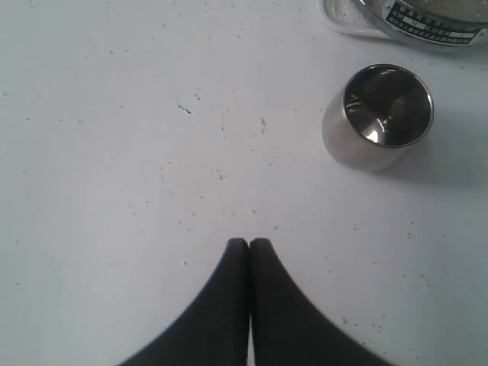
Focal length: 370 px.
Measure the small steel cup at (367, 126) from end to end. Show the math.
Physical size ≈ 8.7 cm
Edge pixels: (335, 159), (418, 77)
Apparent size = √((418 - 335)² + (159 - 77)²) = 117 px
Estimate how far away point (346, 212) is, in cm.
32.3
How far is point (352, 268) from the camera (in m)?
0.31
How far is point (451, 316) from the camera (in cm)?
30.1
